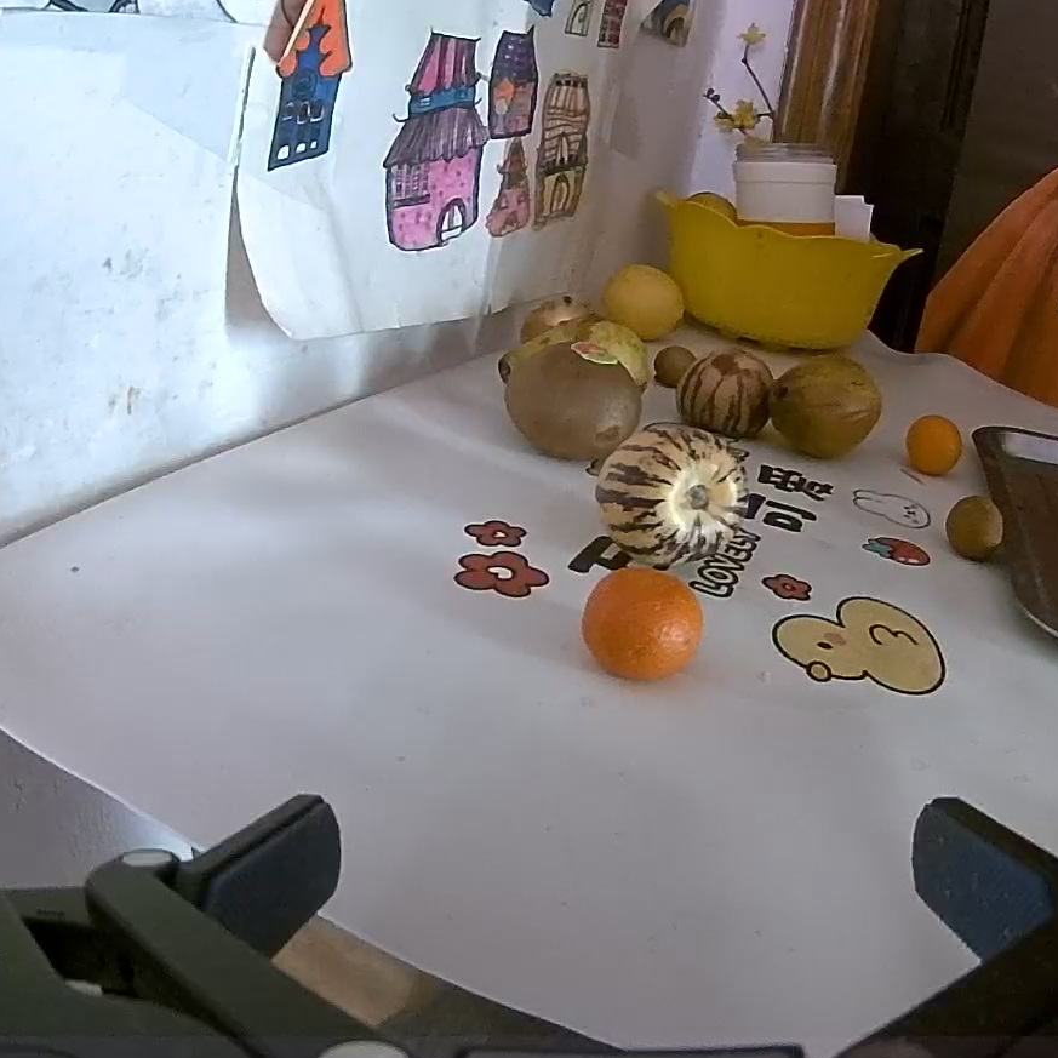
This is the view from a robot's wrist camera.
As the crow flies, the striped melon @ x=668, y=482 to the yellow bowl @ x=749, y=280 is 15.8 inches.
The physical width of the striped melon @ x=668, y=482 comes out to 2.0 inches.
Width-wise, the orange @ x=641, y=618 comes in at 1.3 inches.
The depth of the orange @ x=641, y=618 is 9.8 inches.
